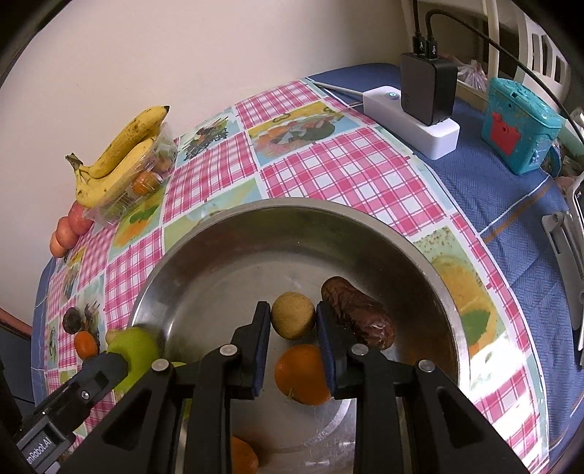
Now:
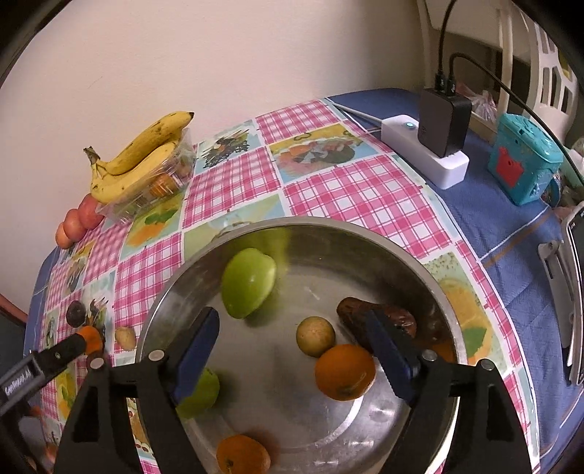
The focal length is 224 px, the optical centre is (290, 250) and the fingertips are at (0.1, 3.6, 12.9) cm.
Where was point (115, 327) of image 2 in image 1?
[107, 329]
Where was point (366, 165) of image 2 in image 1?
[347, 139]
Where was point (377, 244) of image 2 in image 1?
[359, 222]
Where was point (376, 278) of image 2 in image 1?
[360, 260]
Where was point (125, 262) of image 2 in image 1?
[112, 264]
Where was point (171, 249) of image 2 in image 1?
[152, 246]
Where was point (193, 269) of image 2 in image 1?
[172, 264]
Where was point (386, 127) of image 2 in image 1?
[367, 98]
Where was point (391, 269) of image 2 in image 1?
[375, 250]
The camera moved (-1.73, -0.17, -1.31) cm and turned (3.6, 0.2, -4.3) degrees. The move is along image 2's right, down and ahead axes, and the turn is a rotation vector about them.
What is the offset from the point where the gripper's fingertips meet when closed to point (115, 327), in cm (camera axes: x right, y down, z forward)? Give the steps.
Match in image 1: (107, 329)
Lens distortion: too large to triangulate
Depth ≈ 19.8 cm
Right of the camera ≈ -21.3 cm
Down from the camera ≈ 9.3 cm
From the fingertips = (right, down, depth) - fingertips = (-21.3, 9.3, 19.8) - (0.1, 3.6, 12.9) = (-21.4, 5.7, 6.9) cm
Would the fingertips close on that exact spot? no
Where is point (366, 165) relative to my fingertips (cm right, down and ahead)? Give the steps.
Match in image 1: (347, 139)
Lens distortion: significant, but it mostly cancels in the depth
Without the rotation = (347, 139) rotated by (-3.6, -0.2, 4.3) degrees = (352, 160)
Parallax in x = 352 - 366 = -14 px
Pixels from centre = 352 - 290 = 62 px
Depth = (focal length · move right - pixels from centre · move ahead) / parallax = (224 · (-1.73) - 62 · (-1.31)) / (-14) = (-387.52 - (-81.22)) / (-14) = -306.3 / (-14) = 21.9 cm
Right of the camera ≈ 8.1 cm
Down from the camera ≈ -9.1 cm
From the fingertips = (right, down, depth) - fingertips = (8.1, -9.1, 21.9) - (0.1, 3.6, 12.9) = (8.0, -12.7, 9.0) cm
Would the fingertips close on that exact spot? no
